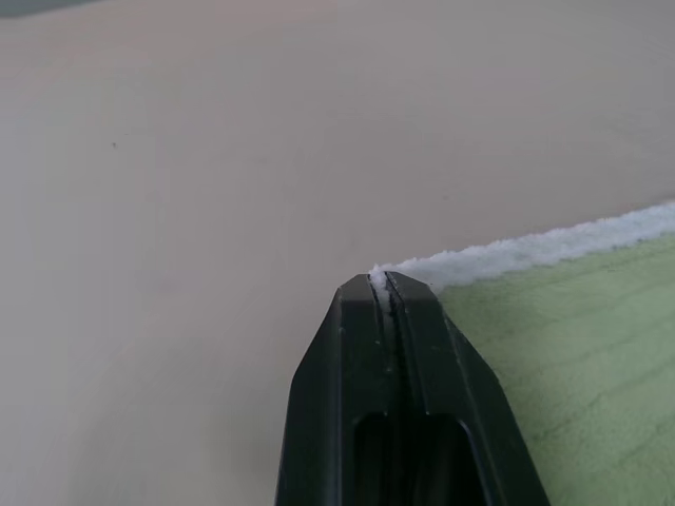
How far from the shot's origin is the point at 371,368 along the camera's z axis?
6.3cm

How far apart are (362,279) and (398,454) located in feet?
0.123

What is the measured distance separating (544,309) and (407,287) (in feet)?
0.143

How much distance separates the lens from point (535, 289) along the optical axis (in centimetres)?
10.7

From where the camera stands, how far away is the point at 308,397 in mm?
62

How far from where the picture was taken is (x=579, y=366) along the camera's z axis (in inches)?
3.75

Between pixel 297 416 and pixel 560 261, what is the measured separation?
0.089m

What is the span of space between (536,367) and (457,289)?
2.5cm

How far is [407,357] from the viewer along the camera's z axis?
0.065m

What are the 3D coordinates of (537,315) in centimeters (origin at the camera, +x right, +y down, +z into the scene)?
(4.9, 1.5, 10.2)

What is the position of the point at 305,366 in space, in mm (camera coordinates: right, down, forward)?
(-5, 18, 67)

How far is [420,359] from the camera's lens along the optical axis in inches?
2.50

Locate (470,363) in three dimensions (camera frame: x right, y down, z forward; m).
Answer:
(0.021, 0.017, 0.065)

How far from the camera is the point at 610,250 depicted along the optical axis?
0.386 ft

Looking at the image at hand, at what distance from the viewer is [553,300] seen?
0.105 metres

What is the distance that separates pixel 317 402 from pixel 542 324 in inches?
2.62

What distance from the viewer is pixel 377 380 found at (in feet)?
0.202
